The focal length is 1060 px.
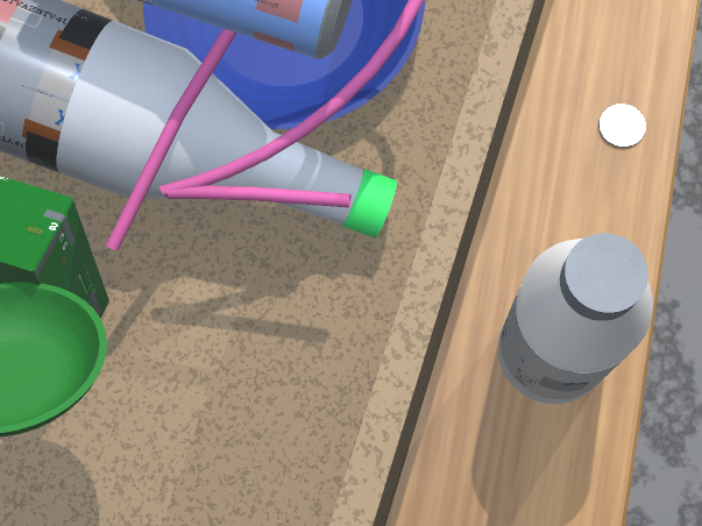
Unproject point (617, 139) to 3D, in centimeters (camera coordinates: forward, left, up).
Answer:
(54.4, -13.7, 6.4)

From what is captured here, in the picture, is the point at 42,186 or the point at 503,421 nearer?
the point at 503,421

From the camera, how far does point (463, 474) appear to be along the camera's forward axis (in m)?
0.501

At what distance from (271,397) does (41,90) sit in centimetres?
17.8

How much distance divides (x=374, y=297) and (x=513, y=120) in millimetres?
120

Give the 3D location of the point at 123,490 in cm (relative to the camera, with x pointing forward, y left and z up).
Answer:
(50.2, 10.8, -10.8)

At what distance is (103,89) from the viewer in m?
0.464

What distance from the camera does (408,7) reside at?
17.74 inches

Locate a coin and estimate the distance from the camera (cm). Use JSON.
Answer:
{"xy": [622, 126], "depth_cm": 54.5}

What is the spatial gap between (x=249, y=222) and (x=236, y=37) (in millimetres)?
103

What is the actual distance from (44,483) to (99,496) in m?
0.027

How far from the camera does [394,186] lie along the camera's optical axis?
1.655 feet

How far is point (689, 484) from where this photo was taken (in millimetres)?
1378

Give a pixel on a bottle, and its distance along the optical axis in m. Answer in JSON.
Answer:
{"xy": [575, 318], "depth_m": 0.398}

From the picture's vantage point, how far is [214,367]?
1.698ft

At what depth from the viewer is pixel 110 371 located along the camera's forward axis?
51.9 centimetres

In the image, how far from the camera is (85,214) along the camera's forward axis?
54.3cm

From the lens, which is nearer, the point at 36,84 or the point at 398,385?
the point at 398,385

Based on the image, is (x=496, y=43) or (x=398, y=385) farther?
(x=496, y=43)
